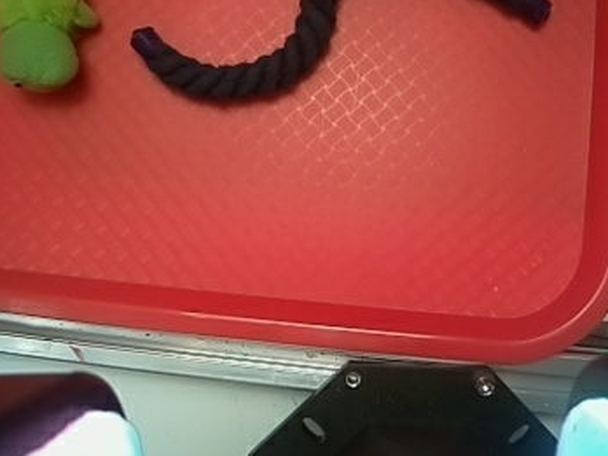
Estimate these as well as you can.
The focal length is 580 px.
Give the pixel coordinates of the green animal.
(39, 18)
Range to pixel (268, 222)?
27.9 cm
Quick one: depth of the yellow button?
No yellow button in view
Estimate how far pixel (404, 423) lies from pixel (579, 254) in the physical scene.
11.5 cm
